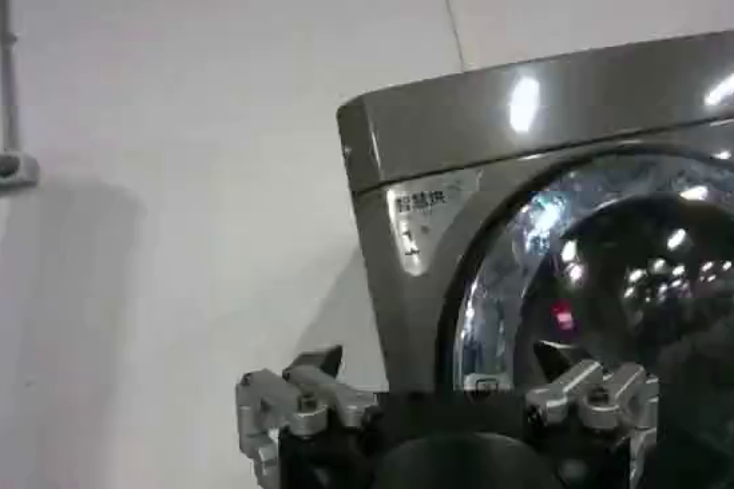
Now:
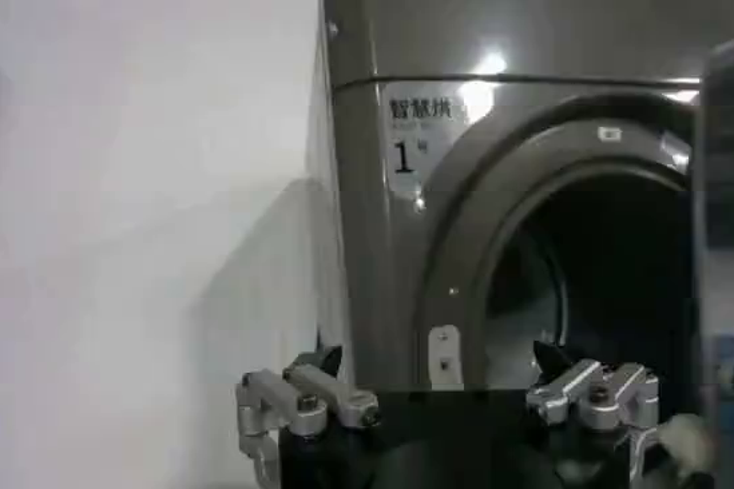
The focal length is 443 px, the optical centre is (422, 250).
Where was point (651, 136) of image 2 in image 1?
[633, 182]
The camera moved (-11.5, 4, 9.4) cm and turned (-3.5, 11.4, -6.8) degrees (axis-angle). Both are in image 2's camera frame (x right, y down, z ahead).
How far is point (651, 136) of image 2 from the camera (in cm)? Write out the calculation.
Same point in image 1: (633, 182)
Lens distortion: small
Without the rotation = (633, 182) rotated by (3.5, -11.4, 6.8) degrees = (542, 179)
Parallax in x = 542 - 651 = -109 px
Pixels from centre = 542 - 422 = 120 px
Depth = (focal length · move right - pixels from centre · move ahead) / parallax = (443 · (-11.5) - 120 · 9.4) / (-109) = (-5094.5 - 1128) / (-109) = -6222.5 / (-109) = 57.1 cm
